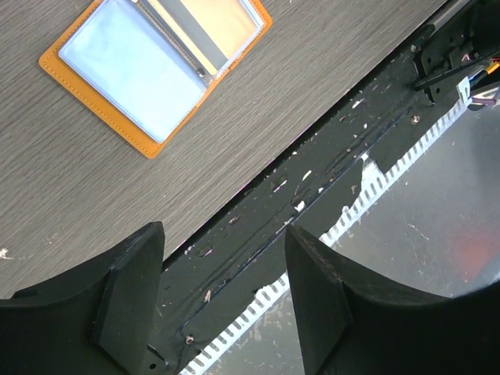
Prompt: Is the card holder at pixel (142, 57) on the gripper's line, within 40 millimetres?
Response: no

Prompt: How far ahead, along the approach direction, is the light blue card from the gripper fingers? Answer in a sentence.
Response: Counting only the direction the gripper points, the light blue card is ahead of the jaw tips by 147 millimetres.

Prompt: Please say if the light blue card is on the left or right of the tool. Answer in a sentence.
Response: For alignment with the light blue card, the direction of travel is left.

Prompt: Along the gripper's forward direction, how far do the fingertips have left to the card holder at pixel (142, 57)? Answer in a sentence.
Response: Depth-wise, along the approach, the card holder at pixel (142, 57) lies in front of the fingers by 151 millimetres.

